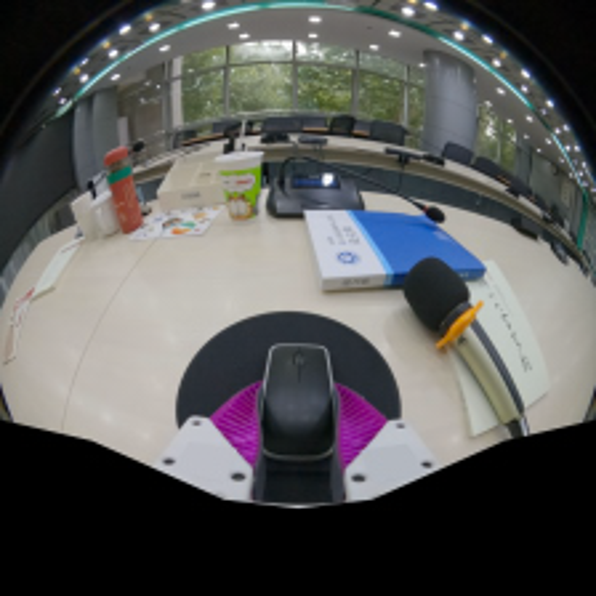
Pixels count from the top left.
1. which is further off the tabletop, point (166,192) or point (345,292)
Point (166,192)
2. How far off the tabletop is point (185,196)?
32 mm
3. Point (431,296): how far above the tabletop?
55 mm
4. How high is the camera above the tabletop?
208 mm
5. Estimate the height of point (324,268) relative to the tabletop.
27 mm
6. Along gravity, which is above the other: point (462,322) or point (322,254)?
Point (462,322)
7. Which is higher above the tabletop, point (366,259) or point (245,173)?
Point (245,173)
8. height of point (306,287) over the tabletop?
0 mm
